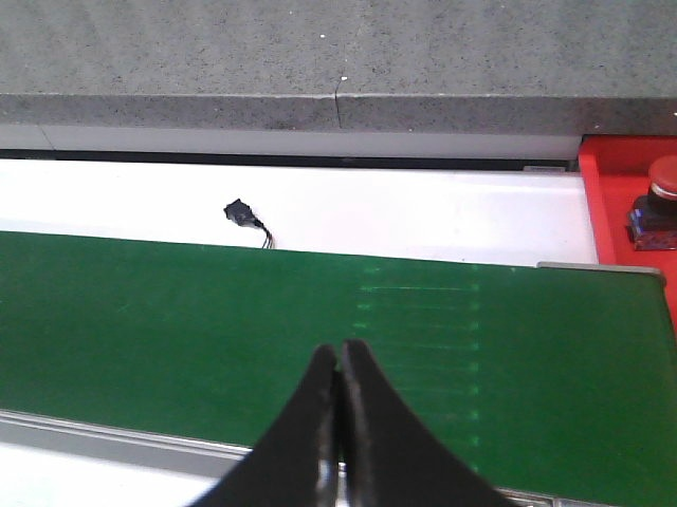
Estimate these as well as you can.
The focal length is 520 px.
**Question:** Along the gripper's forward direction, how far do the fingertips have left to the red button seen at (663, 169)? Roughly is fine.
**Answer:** 0.29 m

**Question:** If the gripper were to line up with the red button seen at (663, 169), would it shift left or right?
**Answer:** Right

